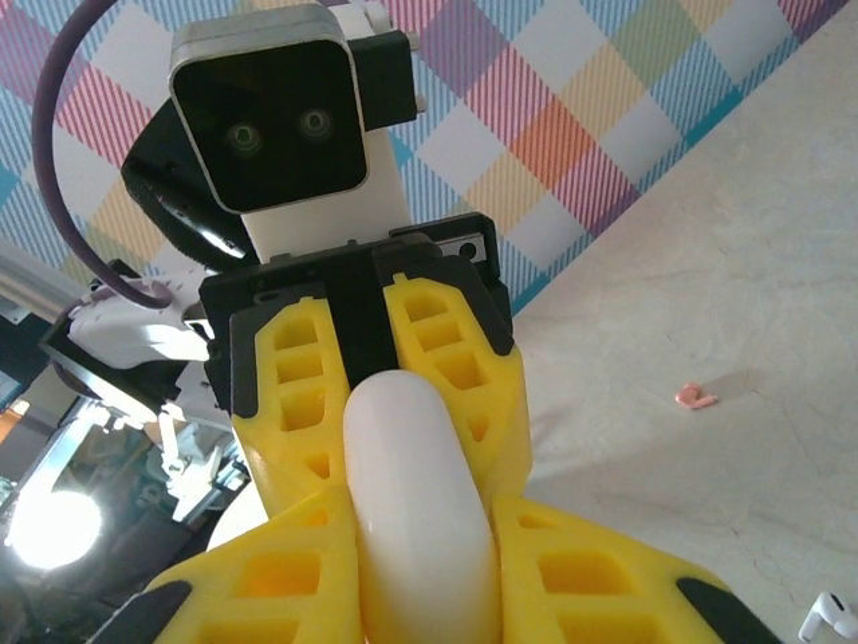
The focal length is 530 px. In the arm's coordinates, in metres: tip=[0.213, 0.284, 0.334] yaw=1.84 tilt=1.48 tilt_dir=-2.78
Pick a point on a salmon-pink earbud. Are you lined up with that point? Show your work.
Salmon-pink earbud: pixel (693, 395)
Going straight down, the gripper lands at: (431, 522)
Gap right in the picture ≈ 0.004 m
Gap up in the picture ≈ 0.279 m
Picture right, in the arm's axes = (cos(yaw), sin(yaw)) = (cos(1.84), sin(1.84)) = (-0.266, 0.964)
Picture up, in the arm's axes = (-sin(yaw), cos(yaw)) = (-0.964, -0.266)
Move = gap right · picture right + gap up · picture up = 0.004 · (-0.266, 0.964) + 0.279 · (-0.964, -0.266) = (-0.270, -0.070) m
Target = tip + move = (0.213, 0.284) + (-0.270, -0.070) = (-0.057, 0.214) m
Distance to move = √((-0.270)² + (-0.070)²) = 0.279 m
Lined up (within 0.02 m)? 0.279 ≥ 0.02, so no
